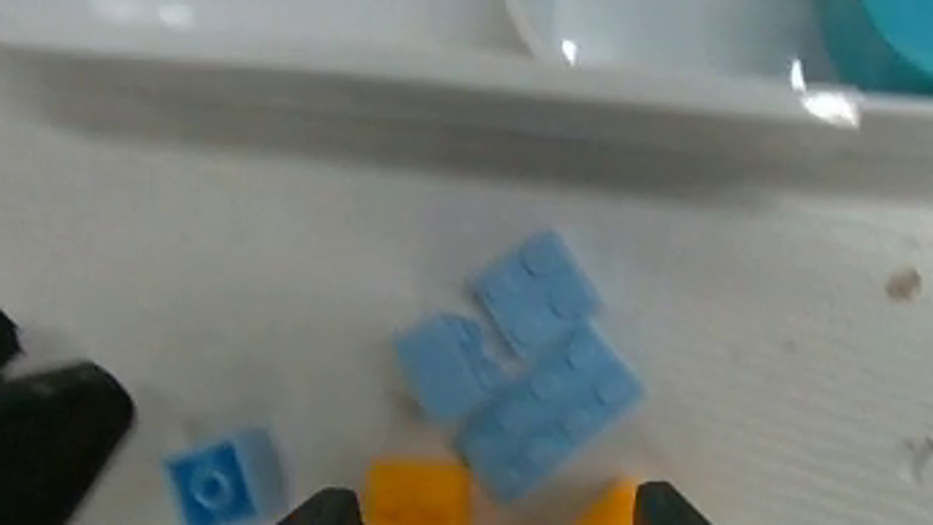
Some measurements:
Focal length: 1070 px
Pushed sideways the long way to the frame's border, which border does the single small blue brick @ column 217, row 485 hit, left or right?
Right

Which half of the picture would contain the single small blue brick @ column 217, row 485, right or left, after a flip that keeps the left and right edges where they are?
Left

